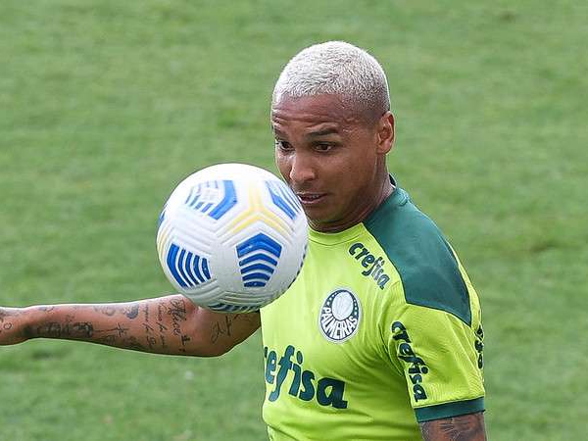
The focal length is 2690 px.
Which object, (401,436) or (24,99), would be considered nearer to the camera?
(401,436)

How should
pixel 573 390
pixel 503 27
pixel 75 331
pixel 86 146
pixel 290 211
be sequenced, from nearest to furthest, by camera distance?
1. pixel 290 211
2. pixel 75 331
3. pixel 573 390
4. pixel 86 146
5. pixel 503 27

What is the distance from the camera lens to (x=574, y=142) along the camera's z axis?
2605 centimetres

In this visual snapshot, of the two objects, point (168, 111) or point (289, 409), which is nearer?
point (289, 409)

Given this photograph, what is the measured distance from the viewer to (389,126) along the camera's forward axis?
8.61 metres

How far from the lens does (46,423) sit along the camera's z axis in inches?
678

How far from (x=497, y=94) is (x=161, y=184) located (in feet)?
16.6

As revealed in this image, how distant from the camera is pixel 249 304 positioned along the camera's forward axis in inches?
319

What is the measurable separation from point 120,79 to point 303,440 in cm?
1942

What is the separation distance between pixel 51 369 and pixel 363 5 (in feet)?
43.6

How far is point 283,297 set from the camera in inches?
355

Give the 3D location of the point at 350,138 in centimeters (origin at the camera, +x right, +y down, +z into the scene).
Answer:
(17, -25, 834)

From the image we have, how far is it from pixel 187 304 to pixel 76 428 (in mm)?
7355

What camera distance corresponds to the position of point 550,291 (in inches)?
826

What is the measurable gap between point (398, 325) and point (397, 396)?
20.2 inches

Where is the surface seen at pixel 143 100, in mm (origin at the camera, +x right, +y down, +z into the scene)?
(-1527, -1219, 27251)

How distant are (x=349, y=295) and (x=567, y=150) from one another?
17.4 m

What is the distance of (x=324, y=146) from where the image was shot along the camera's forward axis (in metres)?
8.32

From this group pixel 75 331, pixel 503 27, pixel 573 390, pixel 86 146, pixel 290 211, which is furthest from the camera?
pixel 503 27

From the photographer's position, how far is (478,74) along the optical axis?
28.8 metres

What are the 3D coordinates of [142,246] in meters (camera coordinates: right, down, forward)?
(-1.25, 0.21, 22.18)

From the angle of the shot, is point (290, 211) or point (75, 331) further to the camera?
point (75, 331)

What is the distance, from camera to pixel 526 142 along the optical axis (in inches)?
1020
